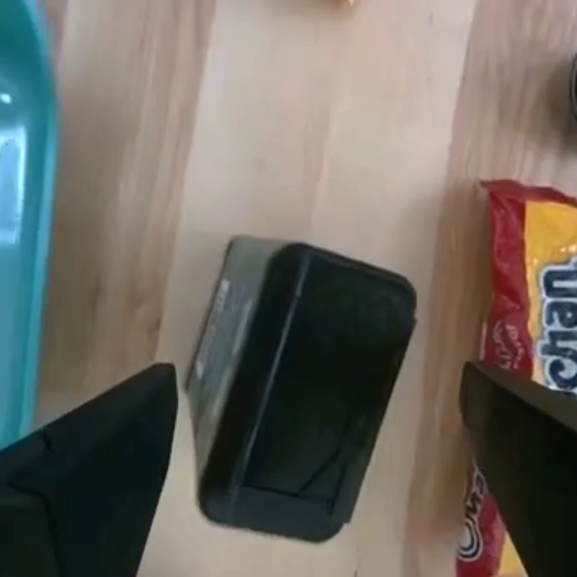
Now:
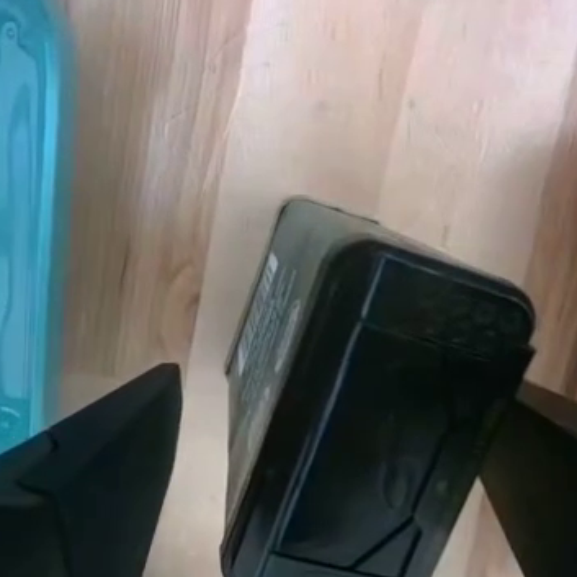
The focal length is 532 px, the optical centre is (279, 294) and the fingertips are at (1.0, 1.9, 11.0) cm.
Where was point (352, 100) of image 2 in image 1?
[283, 158]
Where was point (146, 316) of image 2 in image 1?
[114, 340]
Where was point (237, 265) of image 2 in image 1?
[194, 292]
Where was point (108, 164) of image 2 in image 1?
[83, 213]
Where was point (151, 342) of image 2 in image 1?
[118, 362]
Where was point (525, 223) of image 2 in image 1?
[425, 253]
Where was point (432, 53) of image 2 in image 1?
[344, 123]
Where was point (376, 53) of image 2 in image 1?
[301, 122]
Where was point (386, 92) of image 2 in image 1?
[310, 152]
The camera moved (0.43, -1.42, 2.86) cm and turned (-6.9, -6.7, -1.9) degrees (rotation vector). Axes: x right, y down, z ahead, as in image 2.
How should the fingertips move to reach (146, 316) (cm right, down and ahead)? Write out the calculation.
Match in image 1: (114, 340)
Lens distortion: small
Corrected for the turn = (114, 340) rotated by (6.9, 6.7, 1.9) degrees = (180, 271)
Shift in y = 271 - 316 = -45 px
Pixels from centre = 271 - 294 = -23 px
Depth = (focal length * move down - pixels from centre * move ahead) / shift = (532 * (-1.42) - (-23) * 2.86) / (-45) = (-755.44 - (-65.78)) / (-45) = -689.66 / (-45) = 15.3 cm
Right of the camera = (x - centre x) * depth / focal length = (146 - 279) * 15.3 / 532 = -3.8 cm
Down from the camera = (y - centre y) * depth / focal length = (316 - 294) * 15.3 / 532 = 0.6 cm
From the fingertips = (right, down, depth) - fingertips = (-3.8, 0.6, 15.3) - (1.0, 1.9, 11.0) = (-4.8, -1.3, 4.3) cm
Between the fingers? no
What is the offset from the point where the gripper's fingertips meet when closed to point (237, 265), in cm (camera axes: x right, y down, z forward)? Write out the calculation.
Match in image 1: (194, 292)
Lens distortion: small
Corrected for the turn = (194, 292) rotated by (6.9, 6.7, 1.9) degrees = (258, 226)
Shift in y = 226 - 265 = -39 px
Pixels from centre = 226 - 294 = -68 px
Depth = (focal length * move down - pixels from centre * move ahead) / shift = (532 * (-1.42) - (-68) * 2.86) / (-39) = (-755.44 - (-194.48)) / (-39) = -560.96 / (-39) = 14.4 cm
Right of the camera = (x - centre x) * depth / focal length = (237 - 279) * 14.4 / 532 = -1.1 cm
Down from the camera = (y - centre y) * depth / focal length = (265 - 294) * 14.4 / 532 = -0.8 cm
From the fingertips = (right, down, depth) - fingertips = (-1.1, -0.8, 14.4) - (1.0, 1.9, 11.0) = (-2.1, -2.7, 3.4) cm
Between the fingers? no
